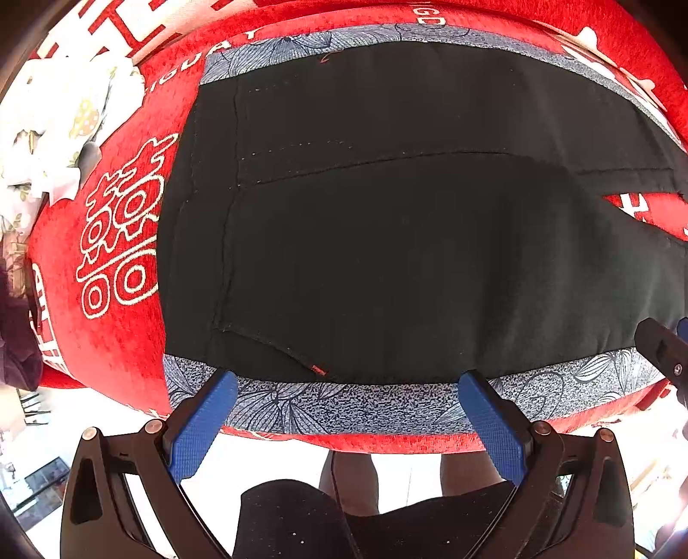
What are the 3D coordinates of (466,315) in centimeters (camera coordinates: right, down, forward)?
(5.9, 1.2, 11.5)

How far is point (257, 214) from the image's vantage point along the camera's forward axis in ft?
0.44

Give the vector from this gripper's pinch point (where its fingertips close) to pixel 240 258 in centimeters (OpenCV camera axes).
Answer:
(-5.3, -5.2, 0.2)

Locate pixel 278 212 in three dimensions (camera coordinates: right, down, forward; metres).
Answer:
(-0.033, -0.041, 0.132)

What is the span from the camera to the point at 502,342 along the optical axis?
0.367 feet

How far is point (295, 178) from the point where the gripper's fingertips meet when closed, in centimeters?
9.9

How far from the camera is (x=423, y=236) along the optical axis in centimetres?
11.8

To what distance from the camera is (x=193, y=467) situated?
0.218 ft

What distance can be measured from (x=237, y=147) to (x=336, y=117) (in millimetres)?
63

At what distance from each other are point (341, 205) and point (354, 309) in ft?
0.17

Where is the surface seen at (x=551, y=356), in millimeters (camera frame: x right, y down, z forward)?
(117, 37, 109)

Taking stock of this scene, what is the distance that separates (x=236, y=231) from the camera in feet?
0.44

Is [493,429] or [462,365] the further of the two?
[462,365]

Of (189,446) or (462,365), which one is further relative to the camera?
(462,365)

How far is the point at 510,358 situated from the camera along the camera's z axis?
11.2cm

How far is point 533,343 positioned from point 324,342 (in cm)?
11.0

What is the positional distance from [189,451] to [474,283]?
5.42 inches

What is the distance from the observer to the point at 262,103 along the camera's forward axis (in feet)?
0.44

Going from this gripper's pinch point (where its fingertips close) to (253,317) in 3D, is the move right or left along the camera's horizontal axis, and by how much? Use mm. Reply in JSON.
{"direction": "left", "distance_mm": 45}

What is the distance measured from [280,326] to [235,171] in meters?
0.10

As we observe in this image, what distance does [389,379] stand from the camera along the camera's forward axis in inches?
4.75

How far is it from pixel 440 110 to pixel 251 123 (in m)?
0.12

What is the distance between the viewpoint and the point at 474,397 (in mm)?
93
